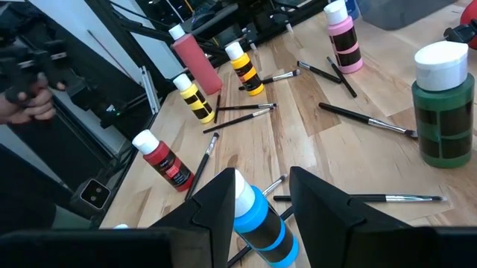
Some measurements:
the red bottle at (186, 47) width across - 1.9 inches
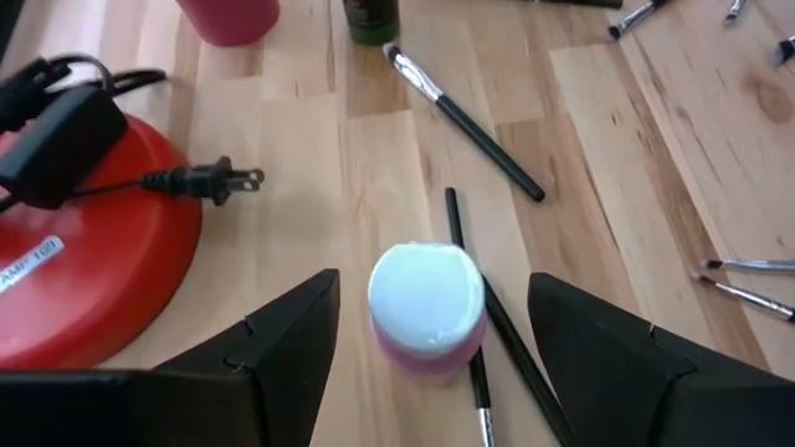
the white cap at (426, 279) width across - 1.1 inches
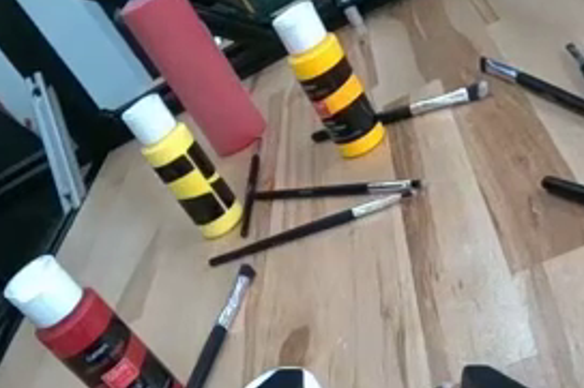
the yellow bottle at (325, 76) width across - 1.3 inches
